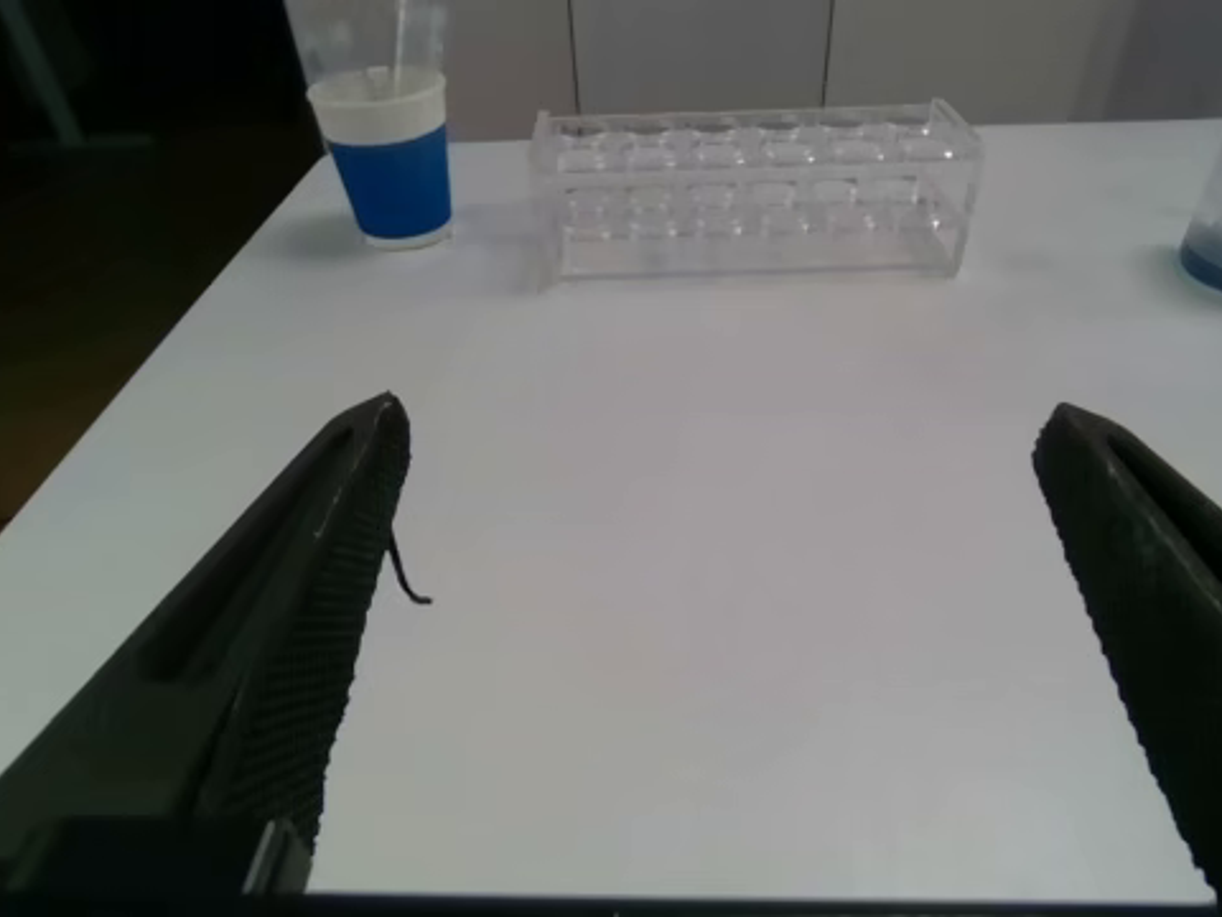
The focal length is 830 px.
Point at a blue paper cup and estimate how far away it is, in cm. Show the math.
Pixel: (380, 115)
Opposite edges: (375, 67), (384, 247)
Apparent span = √((384 − 375)² + (247 − 67)²) = 180 px
Physical span ≈ 10.1 cm
Distance from the camera = focal length × physical span / apparent span = 830 × 10.1 / 180 = 46.6 cm
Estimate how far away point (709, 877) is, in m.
0.218
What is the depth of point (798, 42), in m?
1.262
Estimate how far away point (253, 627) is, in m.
0.078
